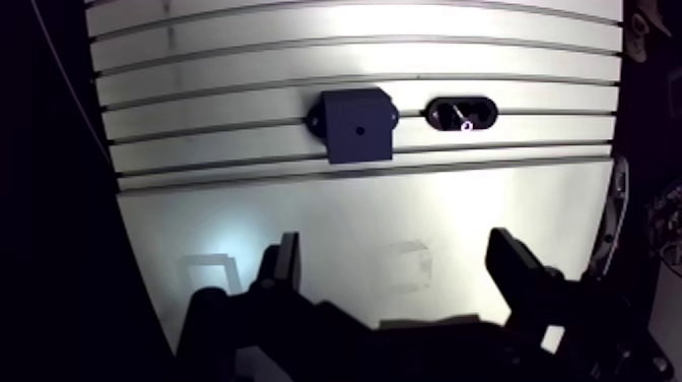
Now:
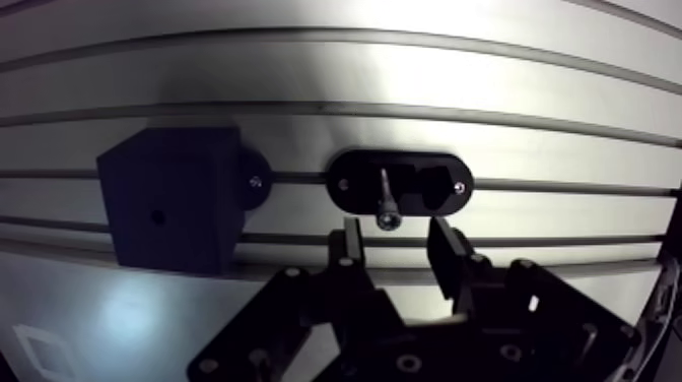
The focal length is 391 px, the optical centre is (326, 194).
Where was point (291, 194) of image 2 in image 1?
[407, 123]
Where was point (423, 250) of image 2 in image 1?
[475, 151]
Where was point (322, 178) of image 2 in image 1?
[421, 114]
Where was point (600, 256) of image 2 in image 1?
[573, 153]
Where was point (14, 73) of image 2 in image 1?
[210, 59]
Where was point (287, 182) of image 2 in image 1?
[405, 117]
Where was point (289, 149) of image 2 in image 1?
[406, 99]
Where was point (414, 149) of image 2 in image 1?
[467, 95]
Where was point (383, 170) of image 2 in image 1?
[454, 106]
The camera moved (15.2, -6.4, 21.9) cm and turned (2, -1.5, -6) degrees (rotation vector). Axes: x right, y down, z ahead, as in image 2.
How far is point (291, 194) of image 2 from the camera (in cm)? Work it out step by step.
In image 1: (407, 123)
Lens distortion: small
Without the rotation = (407, 123) rotated by (-2, 1.5, 6) degrees = (424, 146)
Parallax in x = 424 - 291 = 133 px
Pixels from centre = 424 - 326 = 98 px
Depth = (focal length * move right - pixels from centre * move ahead) / parallax = (391 * 15.2 - 98 * 21.9) / 133 = (5943.2 - 2146.2) / 133 = 3797 / 133 = 28.5 cm
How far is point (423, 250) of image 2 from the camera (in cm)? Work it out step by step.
In image 1: (475, 151)
Lens distortion: too large to triangulate
Estimated depth: about 29.7 cm
